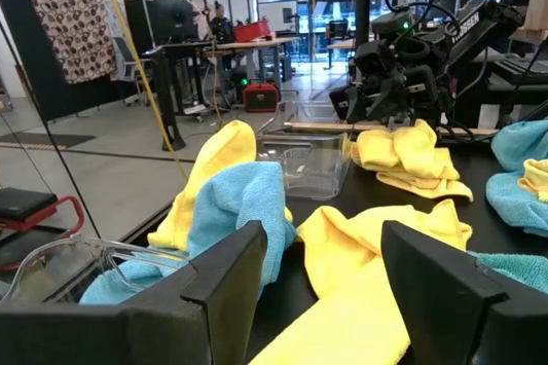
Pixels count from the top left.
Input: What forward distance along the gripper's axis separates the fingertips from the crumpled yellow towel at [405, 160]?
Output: 391mm
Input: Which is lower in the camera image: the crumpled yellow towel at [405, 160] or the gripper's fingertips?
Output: the gripper's fingertips
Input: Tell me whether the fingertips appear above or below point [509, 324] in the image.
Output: above
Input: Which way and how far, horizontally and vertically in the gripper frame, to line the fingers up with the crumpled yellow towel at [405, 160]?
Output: 158mm right; 85mm down
